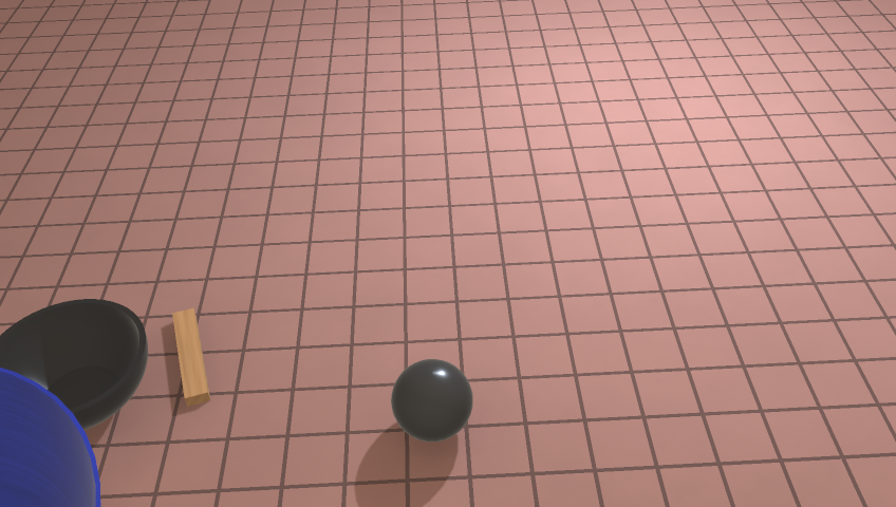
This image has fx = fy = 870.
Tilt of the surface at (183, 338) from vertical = 90 deg
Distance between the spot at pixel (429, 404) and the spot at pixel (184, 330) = 17.2 cm
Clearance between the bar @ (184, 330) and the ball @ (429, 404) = 10.6 cm
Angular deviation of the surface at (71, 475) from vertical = 19 deg
